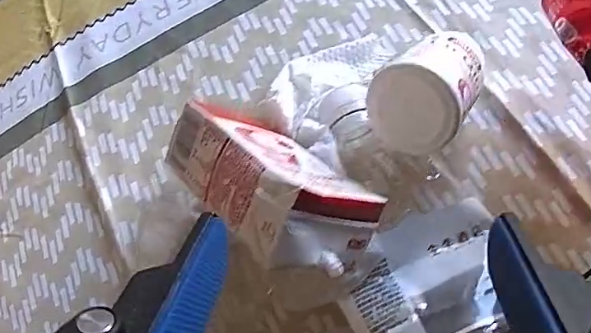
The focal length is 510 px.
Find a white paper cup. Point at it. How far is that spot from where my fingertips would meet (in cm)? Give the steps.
Where the fingertips would meet: at (355, 230), depth: about 13.1 cm
White paper cup: at (423, 95), depth: about 22.8 cm
Ahead = object depth - fingertip depth = 22.8 - 13.1 = 9.7 cm
Right of the fingertips: about 3.1 cm
Down from the fingertips: about -3.6 cm
Distance = sqrt(ahead^2 + right^2 + down^2) = sqrt(9.7^2 + 3.1^2 + (-3.6)^2) = 10.8 cm
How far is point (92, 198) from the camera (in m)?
0.299
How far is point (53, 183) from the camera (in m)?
0.307
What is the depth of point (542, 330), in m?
0.081
